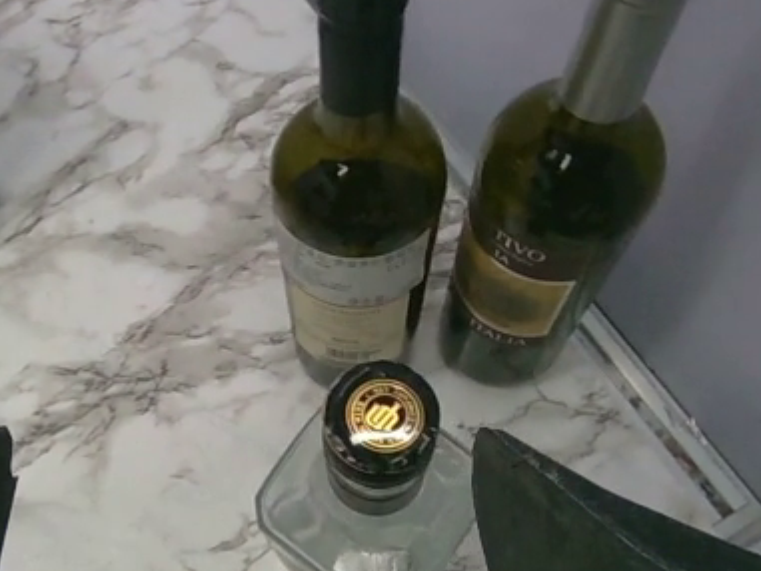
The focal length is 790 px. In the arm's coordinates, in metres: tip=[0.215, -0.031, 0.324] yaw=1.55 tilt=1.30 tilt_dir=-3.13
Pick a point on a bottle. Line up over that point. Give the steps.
Bottle: at (568, 184)
Going straight down, the gripper lands at: (295, 562)
Error right in the picture: about 0.109 m
Error up in the picture: about 0.136 m
Picture right, in the arm's axes = (cos(yaw), sin(yaw)) = (cos(1.55), sin(1.55)) = (0.021, 1.000)
Picture up, in the arm's axes = (-sin(yaw), cos(yaw)) = (-1.000, 0.021)
Move = error right * picture right + error up * picture up = 0.109 * (0.021, 1.000) + 0.136 * (-1.000, 0.021) = (-0.134, 0.112) m
New position = tip + move = (0.215, -0.031) + (-0.134, 0.112) = (0.081, 0.081) m
Length of the move = sqrt((-0.134)^2 + 0.112^2) = 0.175 m
Lined up to begin with (within 0.02 m)? 0.175 >= 0.02, so no
